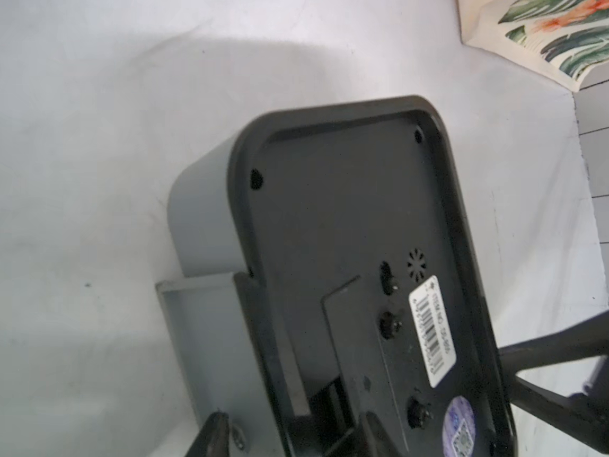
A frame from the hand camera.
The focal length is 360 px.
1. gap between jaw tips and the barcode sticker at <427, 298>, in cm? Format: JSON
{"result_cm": 6.4}
